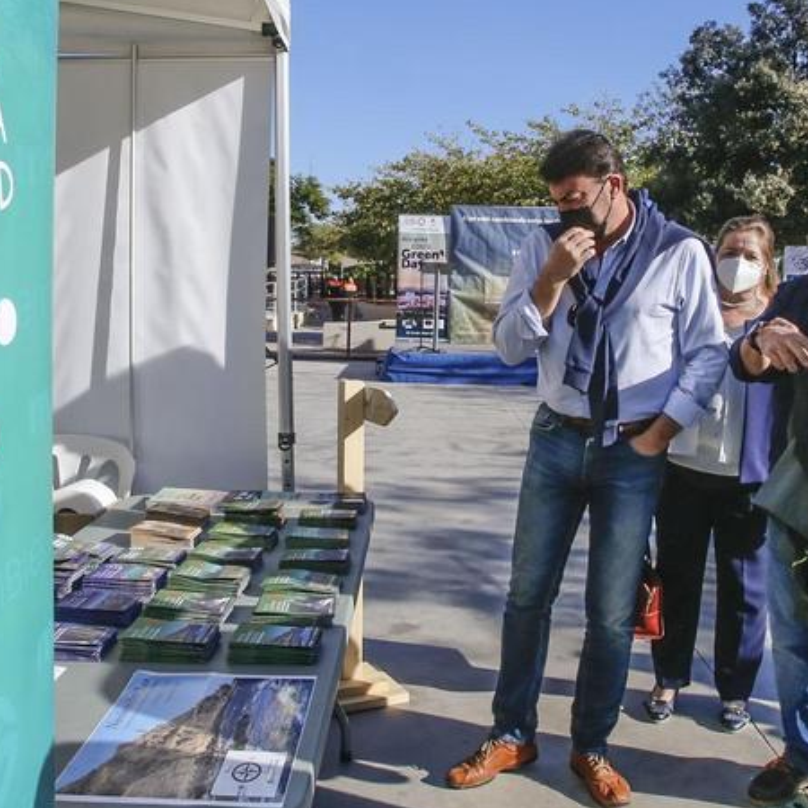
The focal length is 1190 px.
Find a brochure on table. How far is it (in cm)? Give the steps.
Pixel: (193, 742)
Edge pixels: (61, 771), (306, 719)
Apparent size = √((306 - 61)² + (771 - 719)²) = 250 px
True size ≈ 30.7 cm
Distance from the camera = focal length · true size / apparent size = 1190 · 30.7 / 250 = 146.1 cm
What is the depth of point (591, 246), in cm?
219.0
